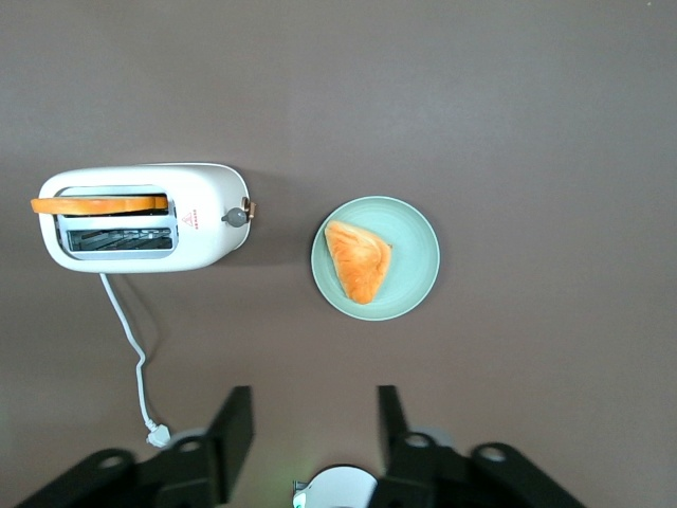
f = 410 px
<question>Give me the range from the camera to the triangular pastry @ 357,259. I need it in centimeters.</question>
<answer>60.7 centimeters</answer>
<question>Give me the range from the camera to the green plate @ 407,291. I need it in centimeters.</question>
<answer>65.6 centimeters</answer>
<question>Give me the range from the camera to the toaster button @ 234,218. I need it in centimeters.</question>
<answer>50.5 centimeters</answer>
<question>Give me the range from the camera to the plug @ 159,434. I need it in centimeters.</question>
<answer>71.7 centimeters</answer>
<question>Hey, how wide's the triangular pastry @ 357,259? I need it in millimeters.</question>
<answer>96 millimeters</answer>
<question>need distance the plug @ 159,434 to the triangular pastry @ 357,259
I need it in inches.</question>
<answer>18.8 inches</answer>
